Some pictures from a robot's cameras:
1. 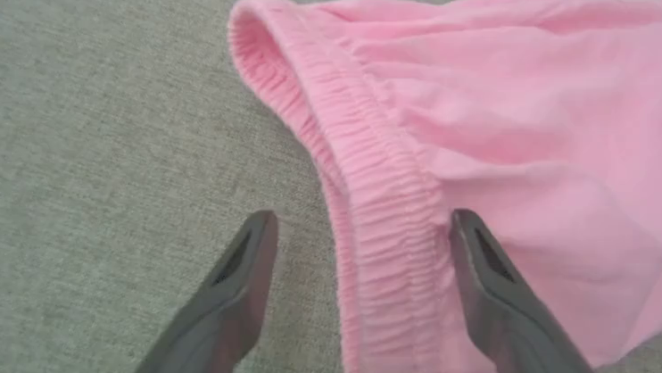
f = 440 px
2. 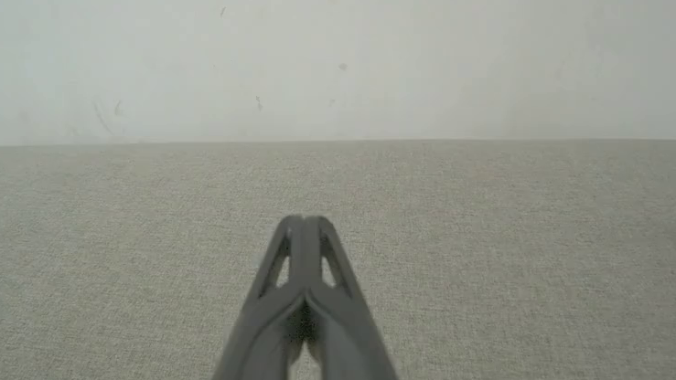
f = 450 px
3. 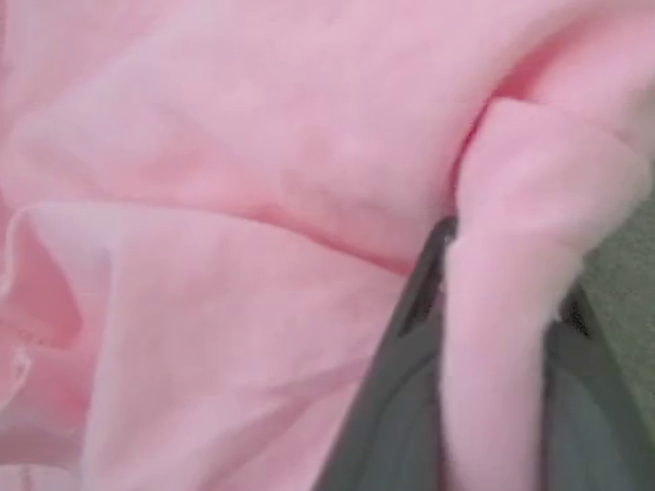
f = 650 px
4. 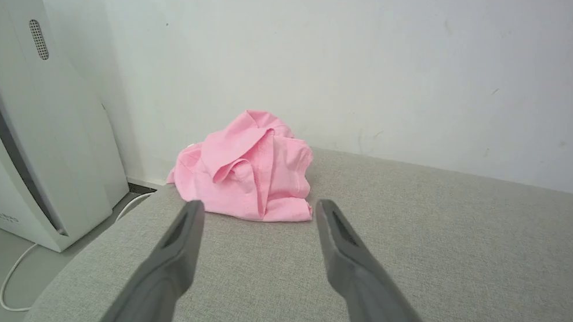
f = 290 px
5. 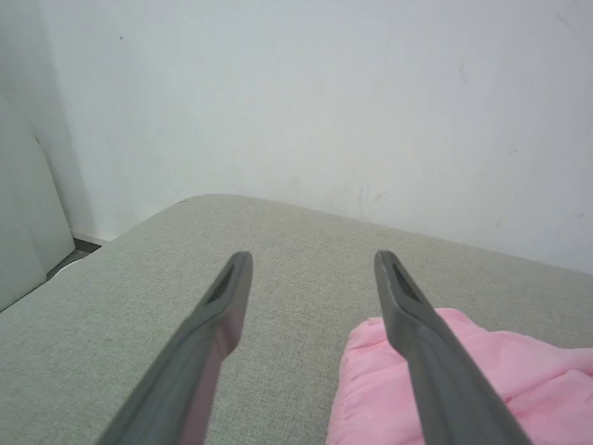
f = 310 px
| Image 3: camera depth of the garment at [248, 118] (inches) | 4.3 |
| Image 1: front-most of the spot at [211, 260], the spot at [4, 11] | spot at [211, 260] |
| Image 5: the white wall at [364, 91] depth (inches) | 20.9 |
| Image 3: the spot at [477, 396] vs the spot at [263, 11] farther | spot at [263, 11] |
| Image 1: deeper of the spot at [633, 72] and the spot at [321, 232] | spot at [633, 72] |
